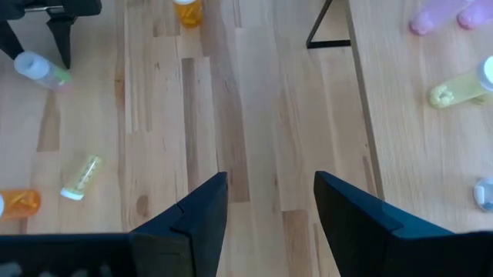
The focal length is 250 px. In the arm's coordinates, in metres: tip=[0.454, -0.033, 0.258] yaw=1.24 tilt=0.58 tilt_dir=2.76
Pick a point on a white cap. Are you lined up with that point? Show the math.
White cap: at (31, 65)
Where the gripper would land: (251, 189)
Offset right in the picture ≈ -0.294 m
Offset up in the picture ≈ 0.158 m
Picture right, in the arm's axes = (cos(yaw), sin(yaw)) = (cos(1.24), sin(1.24)) = (0.325, 0.946)
Picture up, in the arm's axes = (-sin(yaw), cos(yaw)) = (-0.946, 0.325)
Move = offset right × picture right + offset up × picture up = -0.294 × (0.325, 0.946) + 0.158 × (-0.946, 0.325) = (-0.245, -0.227) m
New position = tip + move = (0.454, -0.033) + (-0.245, -0.227) = (0.209, -0.260) m
Distance to move = √((-0.245)² + (-0.227)²) = 0.334 m
Lined up (within 0.02 m)? 0.334 ≥ 0.02, so no
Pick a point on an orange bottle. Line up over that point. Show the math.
Orange bottle: at (19, 200)
Where the gripper would land: (251, 189)
Offset right in the picture ≈ -0.295 m
Offset up in the picture ≈ -0.017 m
Picture right, in the arm's axes = (cos(yaw), sin(yaw)) = (cos(1.24), sin(1.24)) = (0.325, 0.946)
Picture up, in the arm's axes = (-sin(yaw), cos(yaw)) = (-0.946, 0.325)
Move = offset right × picture right + offset up × picture up = -0.295 × (0.325, 0.946) + (-0.017) × (-0.946, 0.325) = (-0.080, -0.285) m
New position = tip + move = (0.454, -0.033) + (-0.080, -0.285) = (0.374, -0.318) m
Distance to move = √((-0.080)² + (-0.285)²) = 0.296 m
Already lined up (within 0.02 m)? 0.296 ≥ 0.02, so no
